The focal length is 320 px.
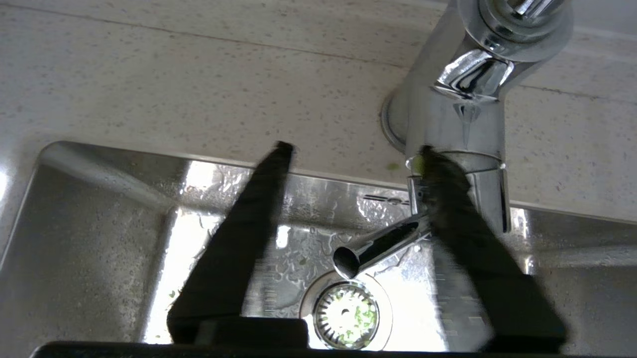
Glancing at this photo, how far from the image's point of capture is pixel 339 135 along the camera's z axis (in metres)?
0.214

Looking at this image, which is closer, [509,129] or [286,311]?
[509,129]

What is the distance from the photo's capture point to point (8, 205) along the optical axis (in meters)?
0.196

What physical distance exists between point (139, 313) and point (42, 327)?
0.127 metres

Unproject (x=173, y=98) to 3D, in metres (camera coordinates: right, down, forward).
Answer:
(-0.097, -0.057, 0.213)

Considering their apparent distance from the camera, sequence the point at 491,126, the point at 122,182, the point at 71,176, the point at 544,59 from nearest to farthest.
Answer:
the point at 544,59
the point at 491,126
the point at 71,176
the point at 122,182

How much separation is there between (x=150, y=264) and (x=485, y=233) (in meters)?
0.372

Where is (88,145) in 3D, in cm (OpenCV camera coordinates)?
(-15.2, -2.6, 21.0)

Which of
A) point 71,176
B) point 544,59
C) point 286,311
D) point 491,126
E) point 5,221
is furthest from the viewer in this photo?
point 286,311

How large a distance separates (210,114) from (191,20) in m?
0.062

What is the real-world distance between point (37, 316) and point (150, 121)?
0.545 feet

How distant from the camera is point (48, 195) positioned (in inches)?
8.59

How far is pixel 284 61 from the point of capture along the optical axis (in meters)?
0.222

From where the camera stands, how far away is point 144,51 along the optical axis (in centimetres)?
21.7

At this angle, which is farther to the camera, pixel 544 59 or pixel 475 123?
pixel 475 123

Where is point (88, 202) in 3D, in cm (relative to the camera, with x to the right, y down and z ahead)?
(-18.6, 1.4, 25.6)

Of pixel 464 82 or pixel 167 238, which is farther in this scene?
pixel 167 238

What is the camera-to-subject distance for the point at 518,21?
0.115m

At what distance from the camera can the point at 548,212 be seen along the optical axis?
0.721ft

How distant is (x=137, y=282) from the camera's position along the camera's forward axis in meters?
0.349

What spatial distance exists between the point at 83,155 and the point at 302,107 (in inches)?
6.20

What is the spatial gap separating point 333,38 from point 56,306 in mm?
285

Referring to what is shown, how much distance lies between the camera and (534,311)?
78mm
